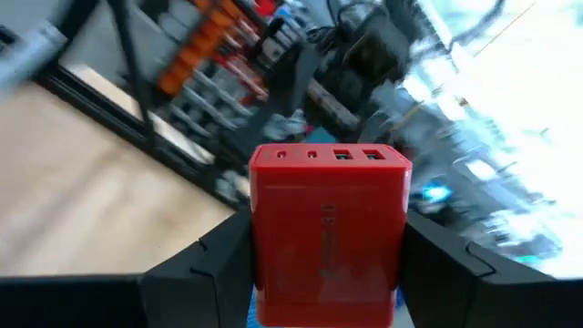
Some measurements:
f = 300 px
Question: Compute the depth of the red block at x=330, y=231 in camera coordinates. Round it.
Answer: 8 centimeters.

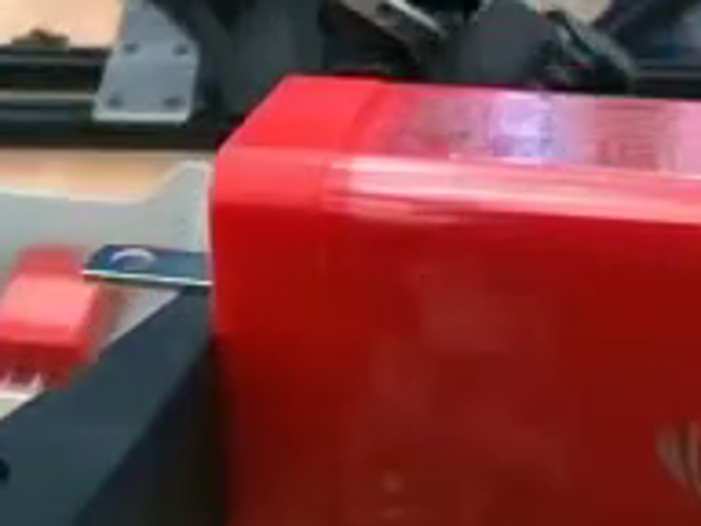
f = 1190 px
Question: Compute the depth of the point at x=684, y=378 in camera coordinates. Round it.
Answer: 9 centimeters.

